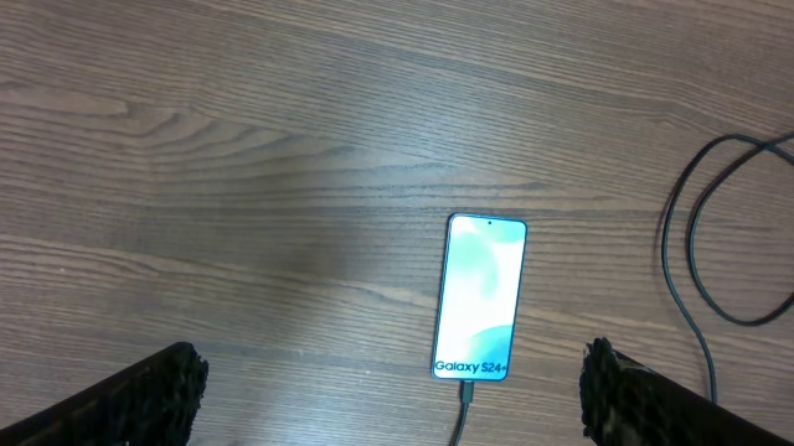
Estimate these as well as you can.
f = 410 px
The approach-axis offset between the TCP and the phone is 23.9 cm.
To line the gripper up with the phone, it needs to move 7.9 cm to the right.
